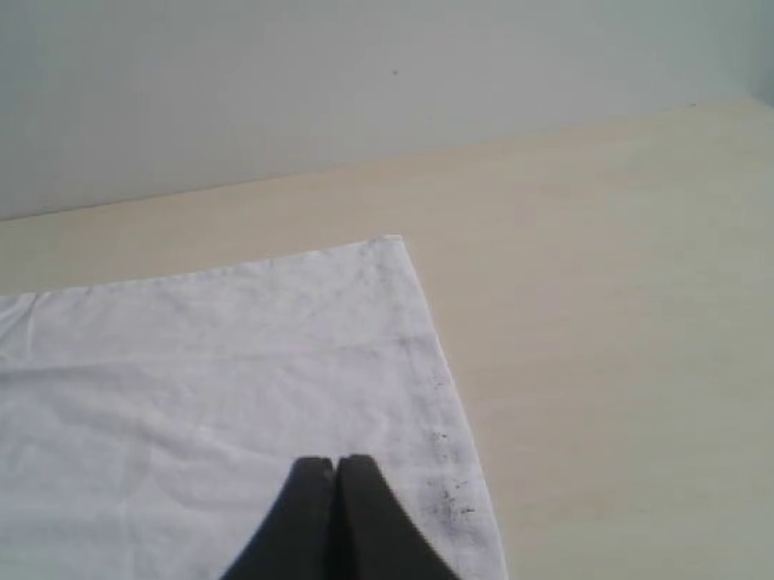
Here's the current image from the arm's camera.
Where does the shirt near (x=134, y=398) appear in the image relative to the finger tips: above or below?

above

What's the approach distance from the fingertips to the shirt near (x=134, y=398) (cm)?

28.2

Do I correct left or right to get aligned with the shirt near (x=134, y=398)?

left

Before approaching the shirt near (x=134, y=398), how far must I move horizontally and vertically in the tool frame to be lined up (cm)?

left: 11.7, down: 12.1

